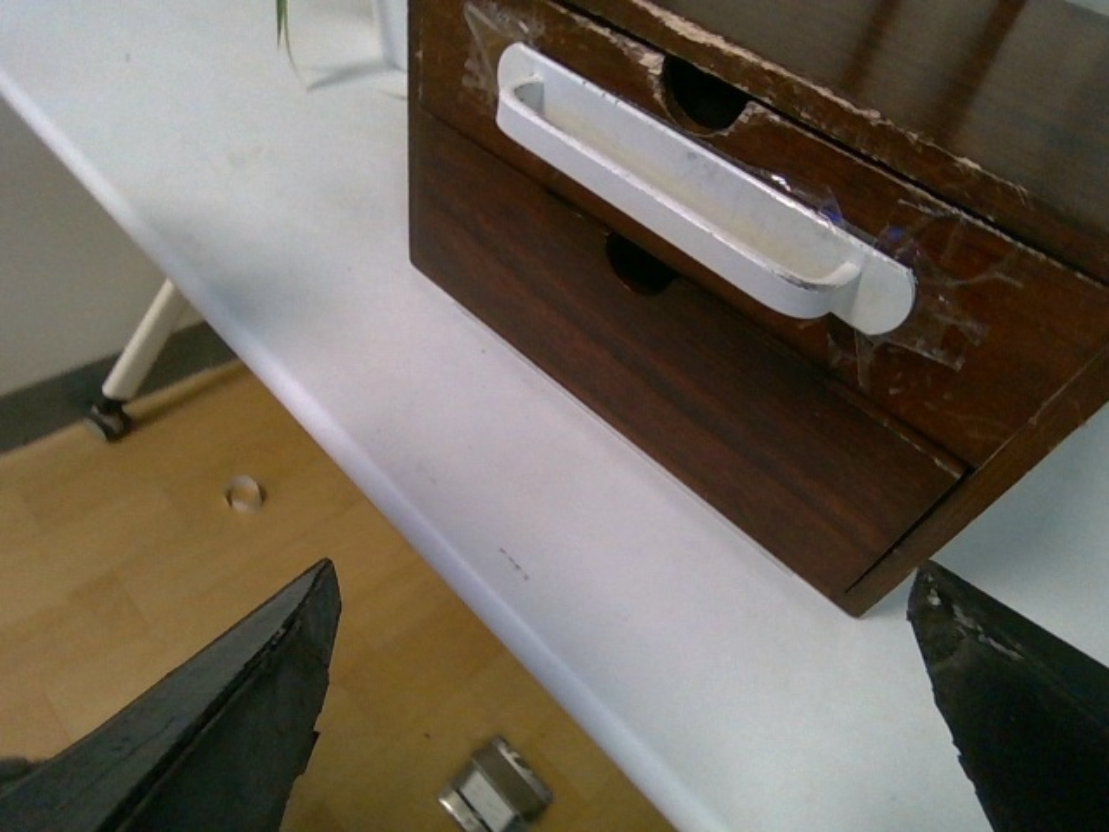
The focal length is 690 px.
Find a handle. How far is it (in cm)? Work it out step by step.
Pixel: (693, 191)
Opposite edges: (499, 94), (905, 319)
Size in the image = √((905 - 499)² + (319 - 94)²) = 464 px
Actual size ≈ 18.5 cm
Depth = focal length × actual size / size in the image = 690 × 18.5 / 464 = 27.5 cm
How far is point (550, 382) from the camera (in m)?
0.42
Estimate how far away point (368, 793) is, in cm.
93.1
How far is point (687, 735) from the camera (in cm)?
29.7
